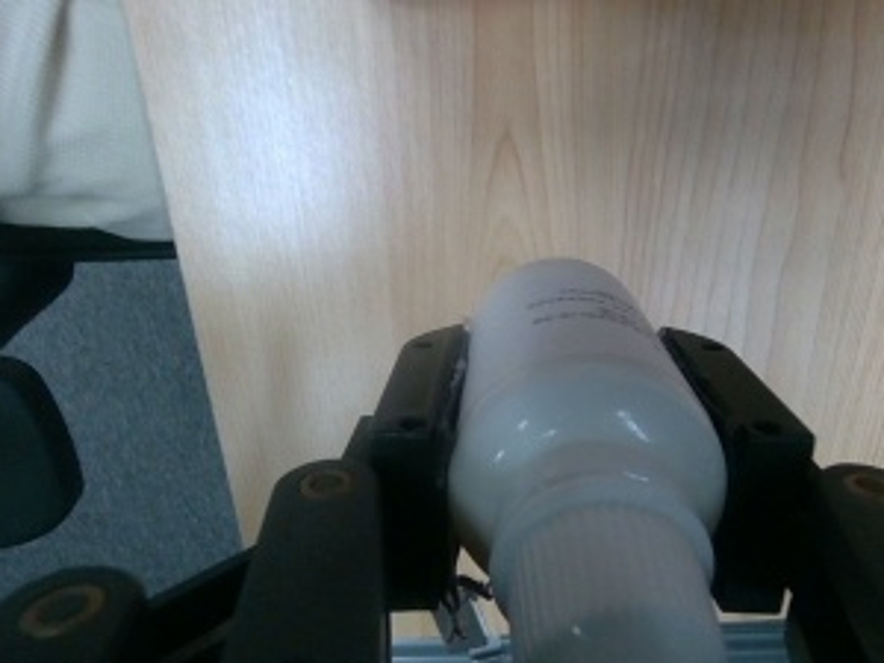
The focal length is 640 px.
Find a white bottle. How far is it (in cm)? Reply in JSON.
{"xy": [587, 464], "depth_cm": 6.7}
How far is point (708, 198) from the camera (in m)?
0.245
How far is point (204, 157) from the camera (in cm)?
23.0
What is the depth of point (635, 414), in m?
0.072
